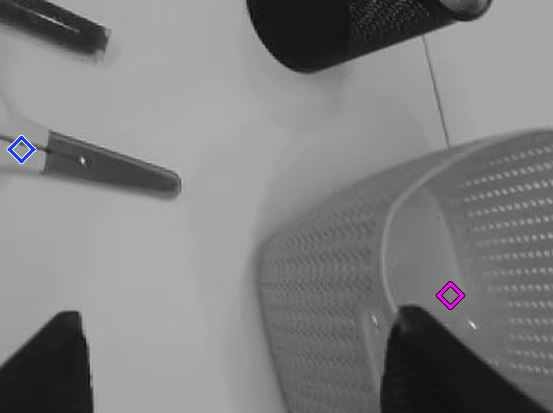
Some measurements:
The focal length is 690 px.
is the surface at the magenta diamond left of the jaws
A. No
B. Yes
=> A
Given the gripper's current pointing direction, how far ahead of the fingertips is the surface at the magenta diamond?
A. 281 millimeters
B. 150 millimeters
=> A
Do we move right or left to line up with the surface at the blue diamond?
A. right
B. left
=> B
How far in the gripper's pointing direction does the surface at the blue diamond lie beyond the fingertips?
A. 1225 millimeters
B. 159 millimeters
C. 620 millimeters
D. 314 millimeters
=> B
